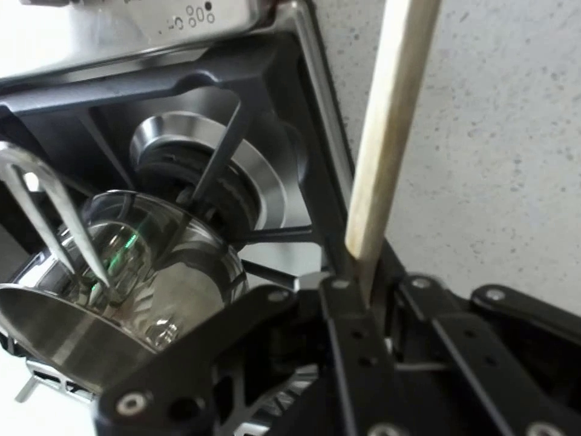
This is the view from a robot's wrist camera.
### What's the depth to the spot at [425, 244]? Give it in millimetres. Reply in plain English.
Along the camera's viewing axis, the spot at [425, 244] is 330 mm out.

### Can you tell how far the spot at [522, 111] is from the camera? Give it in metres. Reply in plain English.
The z-distance from the camera to the spot at [522, 111] is 0.241 m.

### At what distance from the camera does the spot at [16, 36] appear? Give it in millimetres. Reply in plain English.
Seen from the camera, the spot at [16, 36] lies at a depth of 285 mm.

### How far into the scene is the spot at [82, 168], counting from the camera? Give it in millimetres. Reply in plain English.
The spot at [82, 168] is at a depth of 377 mm.

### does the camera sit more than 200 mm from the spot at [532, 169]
Yep.

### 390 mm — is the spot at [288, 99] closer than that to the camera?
Yep.

